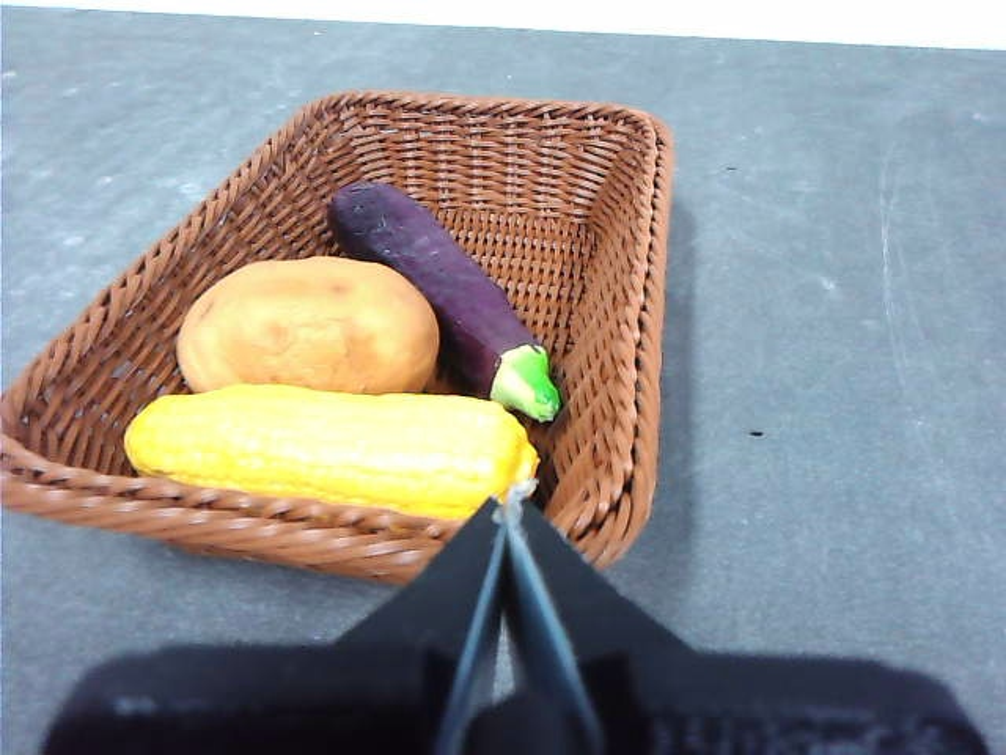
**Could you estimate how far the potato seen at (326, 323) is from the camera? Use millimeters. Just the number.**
234

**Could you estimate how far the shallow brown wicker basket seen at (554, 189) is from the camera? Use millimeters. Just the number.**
388

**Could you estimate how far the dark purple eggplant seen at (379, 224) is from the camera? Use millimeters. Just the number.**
313

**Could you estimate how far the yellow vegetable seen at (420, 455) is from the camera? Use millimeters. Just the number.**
210

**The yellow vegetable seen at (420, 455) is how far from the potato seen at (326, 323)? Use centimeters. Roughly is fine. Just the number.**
6

